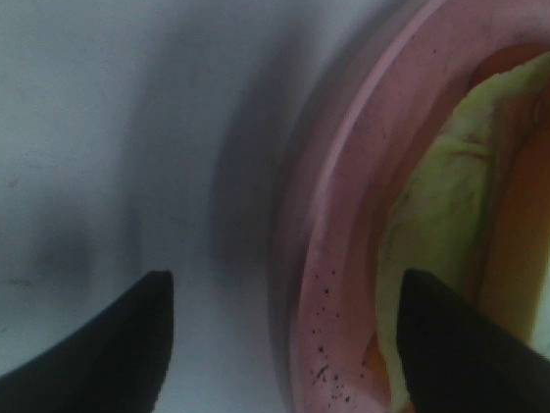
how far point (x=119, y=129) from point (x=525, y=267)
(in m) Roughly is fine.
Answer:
0.12 meters
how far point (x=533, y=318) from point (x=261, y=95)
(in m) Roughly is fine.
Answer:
0.10 meters
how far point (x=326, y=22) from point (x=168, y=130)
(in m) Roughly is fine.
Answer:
0.06 meters
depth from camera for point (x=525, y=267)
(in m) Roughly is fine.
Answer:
0.14 meters
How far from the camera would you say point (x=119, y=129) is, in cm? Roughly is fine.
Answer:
13 centimeters
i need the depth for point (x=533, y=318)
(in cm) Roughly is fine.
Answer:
14 centimeters
